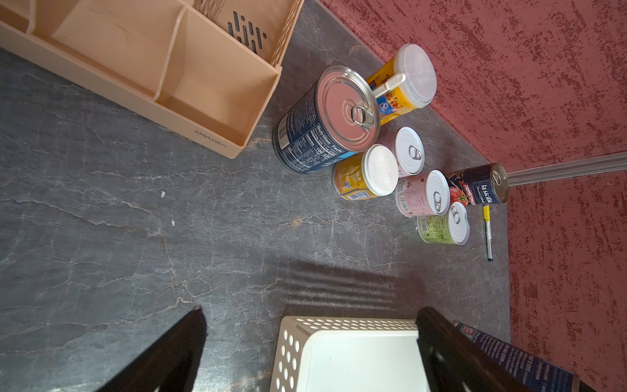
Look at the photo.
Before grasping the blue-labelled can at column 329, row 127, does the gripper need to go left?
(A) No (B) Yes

A

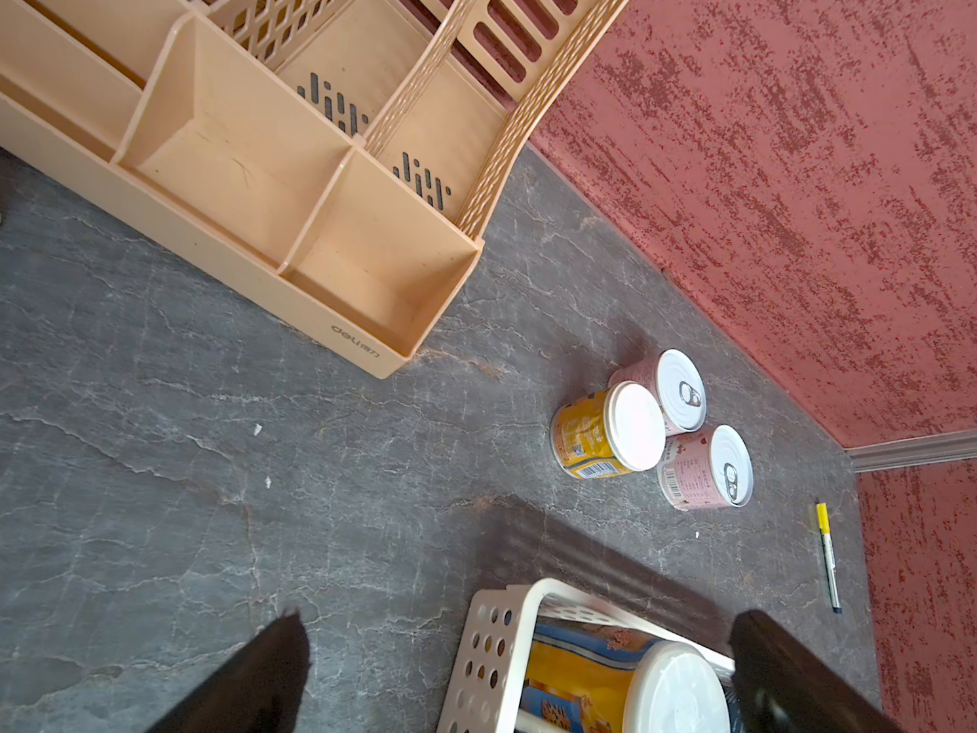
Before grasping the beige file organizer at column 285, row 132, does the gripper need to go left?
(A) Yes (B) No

A

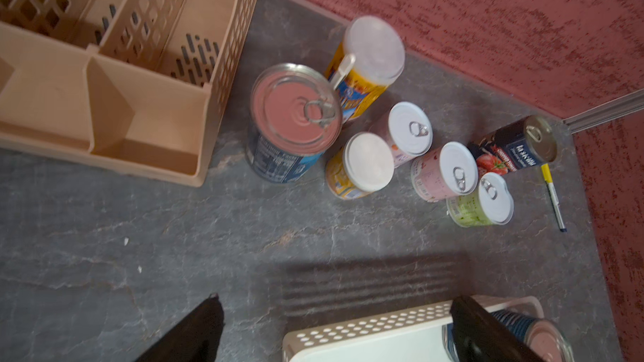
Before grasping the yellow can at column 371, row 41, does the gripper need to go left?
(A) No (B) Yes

A

